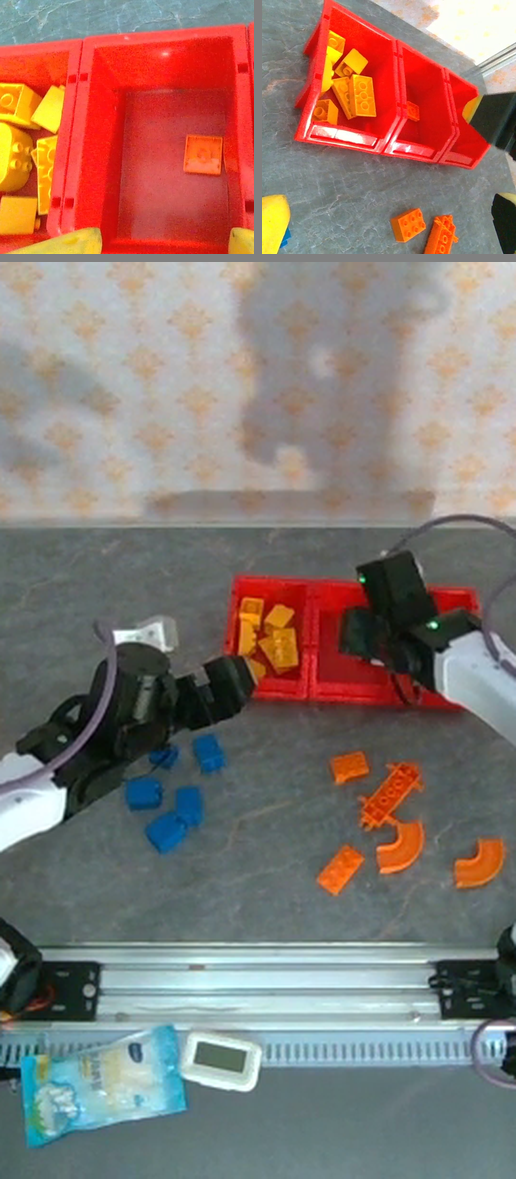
Tell me whether the yellow legos at pixel (9, 156) sits left of the fingers. Answer yes or no. Yes.
would 0.3 meters of forward travel leave the gripper short of the yellow legos at pixel (9, 156)
Answer yes or no. No.
